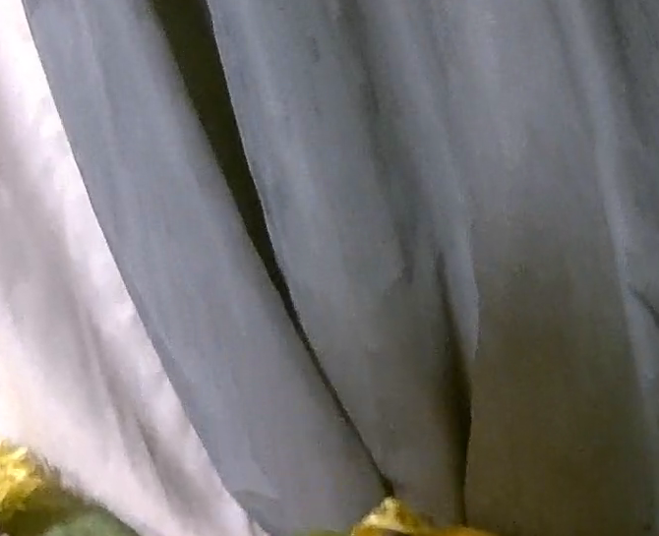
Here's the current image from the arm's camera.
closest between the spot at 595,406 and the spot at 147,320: the spot at 595,406
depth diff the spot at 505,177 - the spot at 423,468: -9.5 cm
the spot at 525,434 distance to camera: 30.9 cm
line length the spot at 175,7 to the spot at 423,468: 33.3 cm
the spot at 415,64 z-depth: 35.6 cm
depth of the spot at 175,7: 34.3 cm
